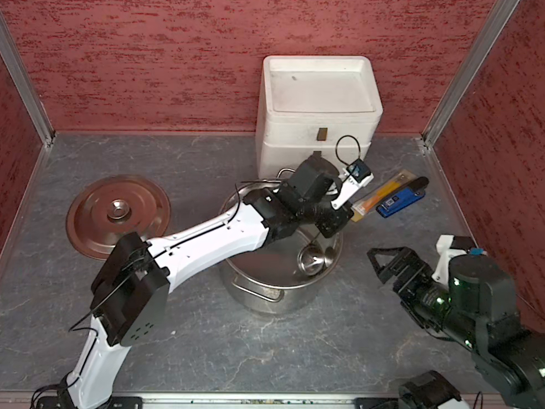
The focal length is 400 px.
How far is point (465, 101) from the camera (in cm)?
111.1
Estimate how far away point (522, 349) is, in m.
0.460
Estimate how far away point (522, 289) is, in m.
0.897
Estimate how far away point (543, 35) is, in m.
0.844
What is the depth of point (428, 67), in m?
1.087
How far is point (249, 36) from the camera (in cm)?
100.5
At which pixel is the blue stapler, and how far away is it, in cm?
(415, 189), 106.2 cm
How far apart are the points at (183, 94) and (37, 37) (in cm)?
39.9
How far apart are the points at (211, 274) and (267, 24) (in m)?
0.619
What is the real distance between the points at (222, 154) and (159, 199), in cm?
24.1
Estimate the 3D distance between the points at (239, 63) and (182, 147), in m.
0.305
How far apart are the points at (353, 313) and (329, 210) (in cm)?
31.2
